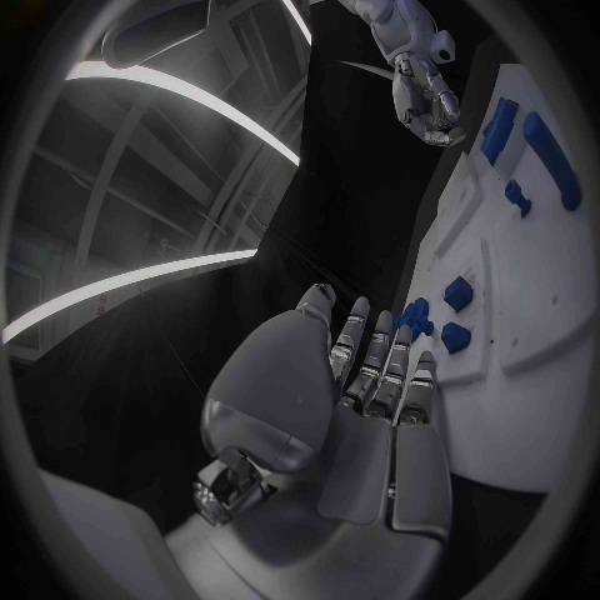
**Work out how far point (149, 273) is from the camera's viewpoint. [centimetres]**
105.1 cm

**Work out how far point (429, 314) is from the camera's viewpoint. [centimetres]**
15.5 cm

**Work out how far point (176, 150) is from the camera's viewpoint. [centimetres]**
143.4 cm

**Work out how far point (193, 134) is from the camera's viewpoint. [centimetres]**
151.6 cm

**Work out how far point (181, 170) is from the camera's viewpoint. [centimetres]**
156.6 cm

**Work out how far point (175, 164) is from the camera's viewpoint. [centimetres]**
147.3 cm

